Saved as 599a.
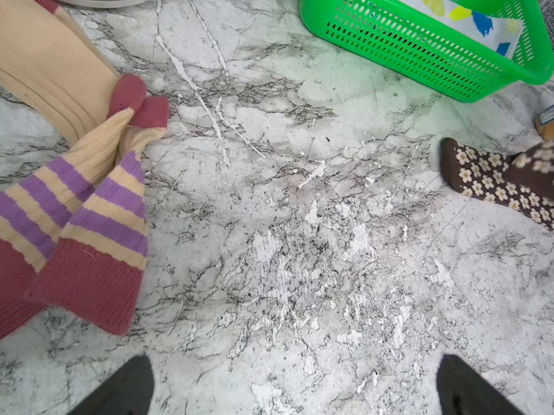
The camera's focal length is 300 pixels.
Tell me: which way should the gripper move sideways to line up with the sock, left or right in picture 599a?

Right

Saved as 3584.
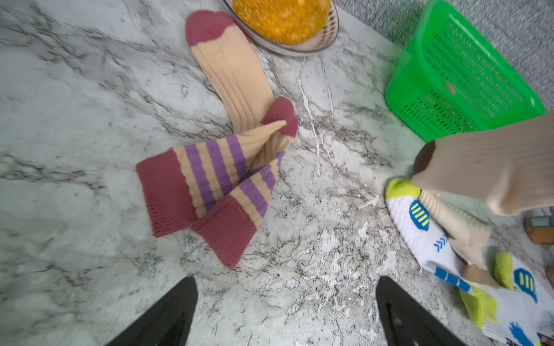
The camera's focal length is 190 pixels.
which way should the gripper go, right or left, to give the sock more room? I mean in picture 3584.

Left

